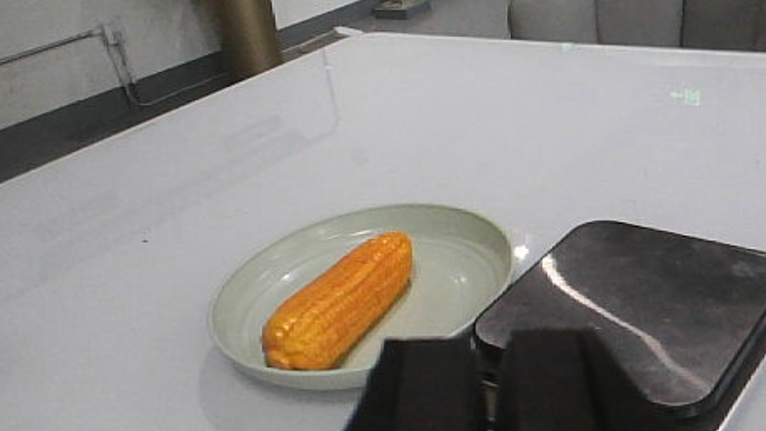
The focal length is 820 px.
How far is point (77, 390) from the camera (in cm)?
51.8
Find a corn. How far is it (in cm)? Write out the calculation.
Location: (326, 318)
Endpoints: (316, 279), (367, 329)
Size in the image = sqrt((367 - 316)^2 + (329 - 279)^2) = 71 px
Actual size: about 4.3 cm
Distance = focal length * actual size / size in the image = 820 * 4.3 / 71 = 49.7 cm
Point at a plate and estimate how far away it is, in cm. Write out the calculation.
Location: (463, 254)
Endpoints: (233, 359), (489, 222)
Size in the image = sqrt((489 - 233)^2 + (359 - 222)^2) = 290 px
Actual size: about 19.1 cm
Distance = focal length * actual size / size in the image = 820 * 19.1 / 290 = 54.0 cm
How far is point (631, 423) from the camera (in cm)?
8.5
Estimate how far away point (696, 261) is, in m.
0.469
